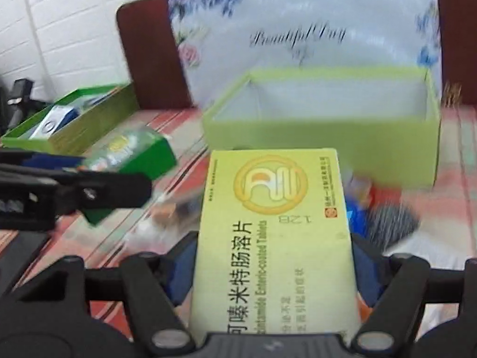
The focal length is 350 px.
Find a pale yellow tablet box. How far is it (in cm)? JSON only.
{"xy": [274, 226], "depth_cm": 12.8}
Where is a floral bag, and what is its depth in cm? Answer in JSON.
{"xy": [305, 29], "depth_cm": 55.5}
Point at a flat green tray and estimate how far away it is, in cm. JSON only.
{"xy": [72, 127], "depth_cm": 58.9}
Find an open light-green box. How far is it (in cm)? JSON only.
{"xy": [319, 137], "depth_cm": 37.5}
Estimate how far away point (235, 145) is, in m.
0.42
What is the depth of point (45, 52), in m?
0.83
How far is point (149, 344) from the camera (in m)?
0.06
